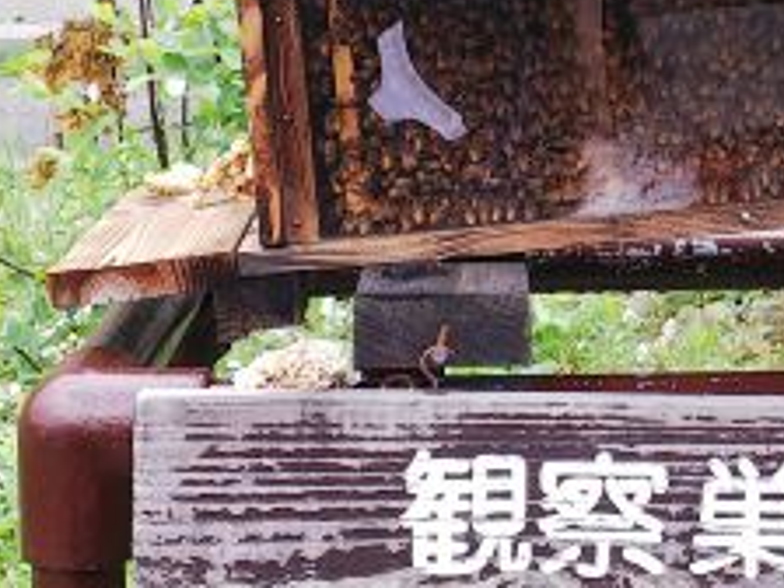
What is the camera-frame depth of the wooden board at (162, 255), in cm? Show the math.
Edges: (49, 268), (243, 241)
True span parallel to the image plane: about 14.1 cm
Apparent span = sqrt((243 - 49)^2 + (268 - 241)^2) = 196 px
Focal length: about 1980 px
Depth = focal length * true span / apparent span = 1980 * 14.1 / 196 = 142.4 cm
